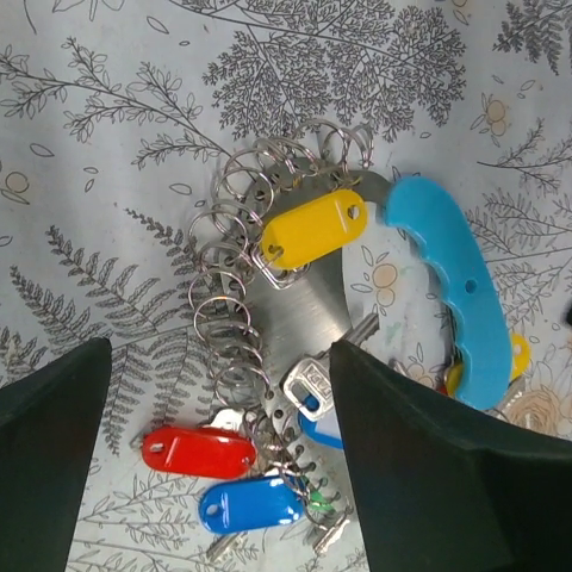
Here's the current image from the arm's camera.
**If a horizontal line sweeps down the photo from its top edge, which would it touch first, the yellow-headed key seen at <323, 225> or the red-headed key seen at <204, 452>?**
The yellow-headed key

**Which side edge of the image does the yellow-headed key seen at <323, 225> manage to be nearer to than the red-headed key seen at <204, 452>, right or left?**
Right

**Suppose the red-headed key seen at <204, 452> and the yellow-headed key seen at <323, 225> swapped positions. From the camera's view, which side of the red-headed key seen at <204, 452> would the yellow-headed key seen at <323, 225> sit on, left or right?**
Left

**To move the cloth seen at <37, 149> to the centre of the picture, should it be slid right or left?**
Right

